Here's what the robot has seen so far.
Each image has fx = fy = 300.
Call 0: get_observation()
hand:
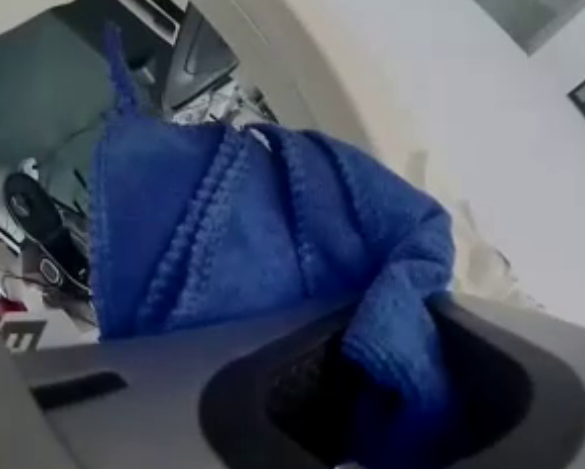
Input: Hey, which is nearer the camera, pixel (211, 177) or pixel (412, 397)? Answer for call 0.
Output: Pretty sure it's pixel (412, 397).
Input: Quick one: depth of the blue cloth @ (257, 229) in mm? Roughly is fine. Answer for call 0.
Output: About 111 millimetres from the camera.
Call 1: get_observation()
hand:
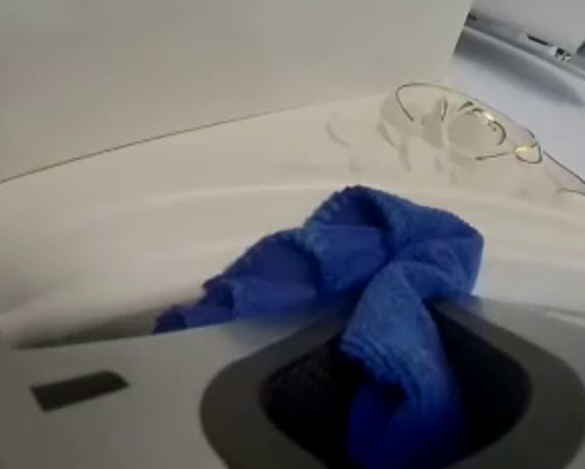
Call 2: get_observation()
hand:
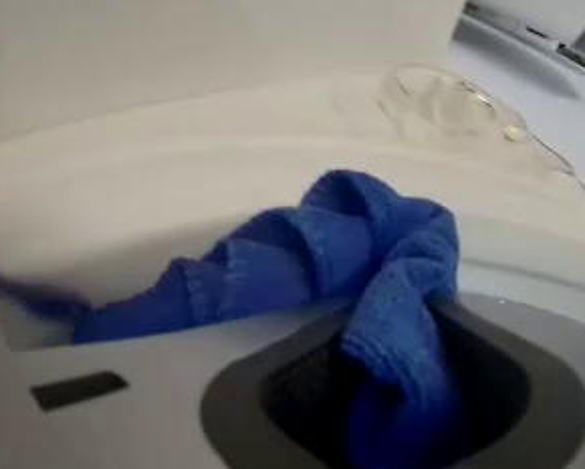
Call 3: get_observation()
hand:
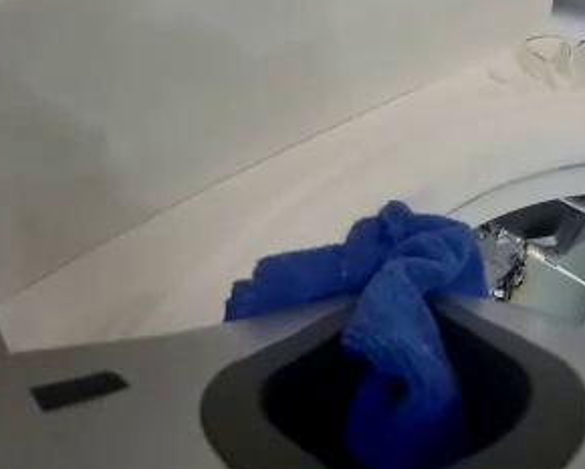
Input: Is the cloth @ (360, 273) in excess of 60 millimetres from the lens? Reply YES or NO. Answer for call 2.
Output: YES.
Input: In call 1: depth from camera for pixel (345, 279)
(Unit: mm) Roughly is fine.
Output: Around 107 millimetres.
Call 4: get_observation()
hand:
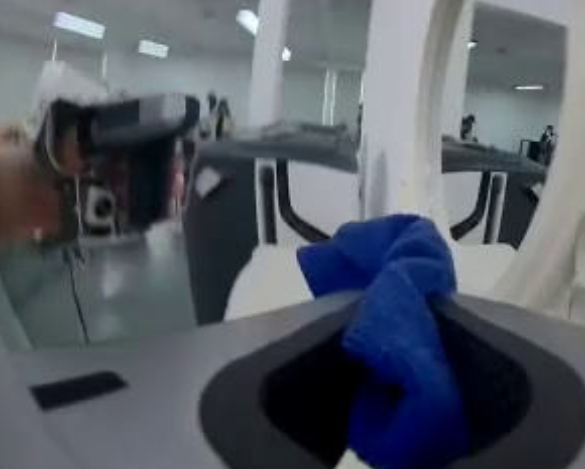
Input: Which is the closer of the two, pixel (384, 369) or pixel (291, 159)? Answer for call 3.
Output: That would be pixel (384, 369).
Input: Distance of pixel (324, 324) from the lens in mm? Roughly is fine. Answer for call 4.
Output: It's about 92 millimetres away.
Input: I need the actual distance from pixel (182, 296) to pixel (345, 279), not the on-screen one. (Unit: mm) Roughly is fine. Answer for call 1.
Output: It's about 60 millimetres.
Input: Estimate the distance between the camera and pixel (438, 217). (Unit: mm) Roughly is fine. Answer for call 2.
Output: Its depth is about 102 millimetres.
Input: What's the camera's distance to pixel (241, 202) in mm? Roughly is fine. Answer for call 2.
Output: Its depth is about 136 millimetres.
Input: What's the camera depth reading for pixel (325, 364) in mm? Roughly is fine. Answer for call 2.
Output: Maybe 88 millimetres.
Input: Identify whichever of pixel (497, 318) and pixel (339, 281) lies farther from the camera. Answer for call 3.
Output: I think pixel (339, 281).
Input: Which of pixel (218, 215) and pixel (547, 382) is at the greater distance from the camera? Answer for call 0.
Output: That's pixel (218, 215).
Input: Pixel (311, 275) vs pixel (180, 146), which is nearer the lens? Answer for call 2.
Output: It looks like pixel (311, 275) is nearer.
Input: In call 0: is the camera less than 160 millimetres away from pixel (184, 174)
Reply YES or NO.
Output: YES.
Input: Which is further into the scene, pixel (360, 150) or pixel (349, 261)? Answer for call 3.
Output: Pixel (360, 150), by depth.
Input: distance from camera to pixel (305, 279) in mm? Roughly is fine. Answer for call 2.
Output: Looks like 111 millimetres.
